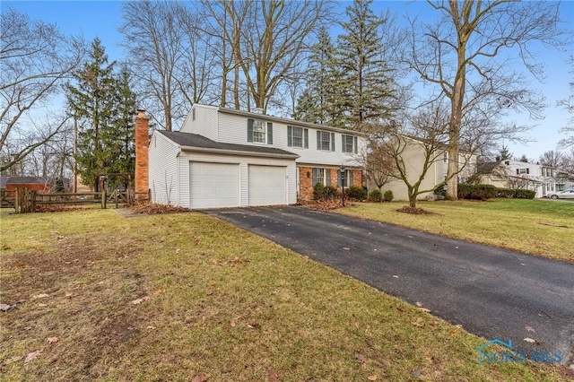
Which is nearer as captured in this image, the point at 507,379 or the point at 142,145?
the point at 507,379

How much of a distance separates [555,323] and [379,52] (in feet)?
91.1

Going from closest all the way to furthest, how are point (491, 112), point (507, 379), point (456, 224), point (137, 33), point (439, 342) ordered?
point (507, 379) → point (439, 342) → point (456, 224) → point (491, 112) → point (137, 33)

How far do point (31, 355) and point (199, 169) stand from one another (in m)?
10.1

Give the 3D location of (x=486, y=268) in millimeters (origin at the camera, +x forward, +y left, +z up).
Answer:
(5109, -3821, -1486)

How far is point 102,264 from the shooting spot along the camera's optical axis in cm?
463

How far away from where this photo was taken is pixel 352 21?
86.3 feet

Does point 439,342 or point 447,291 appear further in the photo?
point 447,291

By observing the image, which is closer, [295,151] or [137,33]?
[295,151]

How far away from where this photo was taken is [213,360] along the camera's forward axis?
230 centimetres

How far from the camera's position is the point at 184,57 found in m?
24.2

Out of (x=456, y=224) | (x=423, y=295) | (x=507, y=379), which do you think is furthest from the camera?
(x=456, y=224)

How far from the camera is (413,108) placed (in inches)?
631

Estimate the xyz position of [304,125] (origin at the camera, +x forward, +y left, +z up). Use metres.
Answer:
(17.86, -1.17, 4.41)

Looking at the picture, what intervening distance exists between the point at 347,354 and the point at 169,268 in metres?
3.18

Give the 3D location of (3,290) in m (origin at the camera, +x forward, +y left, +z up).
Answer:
(3.55, 3.78, -1.32)

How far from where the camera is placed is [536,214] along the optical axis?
1252cm

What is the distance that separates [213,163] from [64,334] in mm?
10229

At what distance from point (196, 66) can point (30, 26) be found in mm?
12813

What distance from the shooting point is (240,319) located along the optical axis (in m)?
2.96

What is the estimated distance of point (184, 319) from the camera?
9.53 ft

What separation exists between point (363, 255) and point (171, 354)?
4276mm

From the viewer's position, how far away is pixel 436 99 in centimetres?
1809
